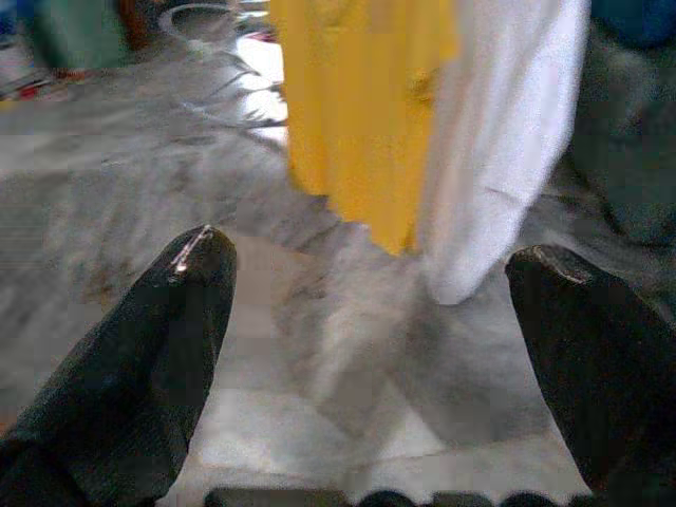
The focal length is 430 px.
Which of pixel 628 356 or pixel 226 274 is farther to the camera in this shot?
pixel 226 274

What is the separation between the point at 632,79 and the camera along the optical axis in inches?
38.44

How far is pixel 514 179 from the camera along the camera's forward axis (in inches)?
29.14

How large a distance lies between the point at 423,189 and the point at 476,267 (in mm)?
210

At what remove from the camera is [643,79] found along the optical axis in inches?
37.16

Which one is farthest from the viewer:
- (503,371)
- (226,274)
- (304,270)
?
(304,270)

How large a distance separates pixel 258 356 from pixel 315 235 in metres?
0.392

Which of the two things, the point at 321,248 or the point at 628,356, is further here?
the point at 321,248

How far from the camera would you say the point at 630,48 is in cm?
99.8

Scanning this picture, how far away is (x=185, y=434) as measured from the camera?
0.074 meters

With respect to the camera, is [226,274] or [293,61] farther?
[293,61]

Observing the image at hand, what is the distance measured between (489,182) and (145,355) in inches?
30.37

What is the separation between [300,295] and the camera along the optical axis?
3.361ft

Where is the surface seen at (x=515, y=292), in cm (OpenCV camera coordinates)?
(4.2, 1.0, 10.3)

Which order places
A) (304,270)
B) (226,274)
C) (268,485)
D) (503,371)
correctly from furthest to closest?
(304,270), (503,371), (268,485), (226,274)

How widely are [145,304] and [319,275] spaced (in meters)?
1.002

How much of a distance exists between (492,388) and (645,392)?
2.866 feet

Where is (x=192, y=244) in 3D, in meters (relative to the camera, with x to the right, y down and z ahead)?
(-0.030, -0.001, 0.086)

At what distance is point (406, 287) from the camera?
1.033m

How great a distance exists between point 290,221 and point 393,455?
0.680 m

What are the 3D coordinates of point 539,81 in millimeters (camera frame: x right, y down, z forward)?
(303, -254, 648)

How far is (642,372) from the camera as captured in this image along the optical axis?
6.4cm

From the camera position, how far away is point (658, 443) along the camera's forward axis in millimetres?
62
